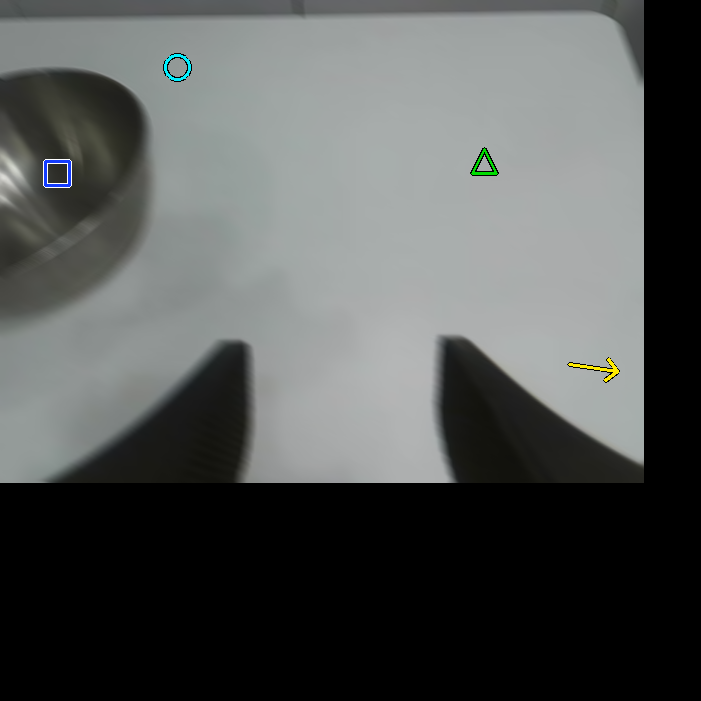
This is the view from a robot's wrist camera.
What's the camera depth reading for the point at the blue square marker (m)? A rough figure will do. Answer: 0.45 meters
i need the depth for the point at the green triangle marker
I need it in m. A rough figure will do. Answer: 0.45 meters
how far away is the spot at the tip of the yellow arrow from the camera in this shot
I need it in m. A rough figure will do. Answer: 0.33 meters
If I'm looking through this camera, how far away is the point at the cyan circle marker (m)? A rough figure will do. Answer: 0.57 meters
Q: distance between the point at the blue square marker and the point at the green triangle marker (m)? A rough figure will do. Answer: 0.34 meters
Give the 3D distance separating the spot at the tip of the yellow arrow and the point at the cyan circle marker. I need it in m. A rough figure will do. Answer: 0.47 meters
